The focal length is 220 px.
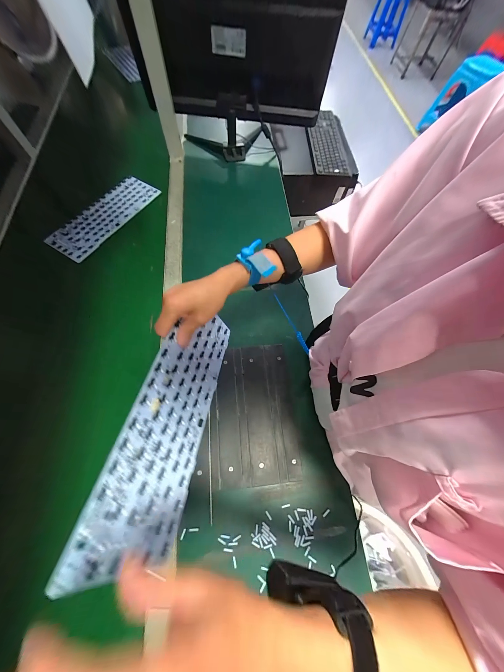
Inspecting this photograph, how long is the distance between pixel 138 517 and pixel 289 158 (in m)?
1.274

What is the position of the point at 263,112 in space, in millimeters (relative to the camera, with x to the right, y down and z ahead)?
(34, -655, 650)

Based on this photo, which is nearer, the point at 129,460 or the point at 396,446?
the point at 396,446

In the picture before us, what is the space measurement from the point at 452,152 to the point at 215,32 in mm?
711

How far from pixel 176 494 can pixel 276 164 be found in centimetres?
88.5

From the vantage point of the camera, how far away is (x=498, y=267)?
13.5cm

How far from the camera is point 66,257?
55.0 cm

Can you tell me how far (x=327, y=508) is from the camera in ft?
1.243

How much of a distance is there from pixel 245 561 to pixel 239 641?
0.280 meters

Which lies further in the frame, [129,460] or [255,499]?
[255,499]

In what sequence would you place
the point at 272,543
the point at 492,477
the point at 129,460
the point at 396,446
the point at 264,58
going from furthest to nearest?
1. the point at 264,58
2. the point at 272,543
3. the point at 129,460
4. the point at 396,446
5. the point at 492,477

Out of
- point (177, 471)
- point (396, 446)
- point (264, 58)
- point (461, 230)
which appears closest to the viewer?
point (461, 230)

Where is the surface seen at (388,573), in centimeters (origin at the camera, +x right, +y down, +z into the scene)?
(39.4, 68.7, 64.0)

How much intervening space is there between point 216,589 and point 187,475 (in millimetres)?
150

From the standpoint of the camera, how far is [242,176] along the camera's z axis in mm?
733

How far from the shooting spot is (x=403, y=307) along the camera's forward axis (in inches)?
6.96

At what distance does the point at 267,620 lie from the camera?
0.142 meters

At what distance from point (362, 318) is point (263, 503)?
13.90 inches

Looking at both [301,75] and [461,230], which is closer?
[461,230]

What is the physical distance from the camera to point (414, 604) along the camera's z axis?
18.6 centimetres

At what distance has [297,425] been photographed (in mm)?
414

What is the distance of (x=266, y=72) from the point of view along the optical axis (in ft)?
1.787

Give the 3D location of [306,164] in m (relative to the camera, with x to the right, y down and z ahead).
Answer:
(0.260, -0.815, 1.050)
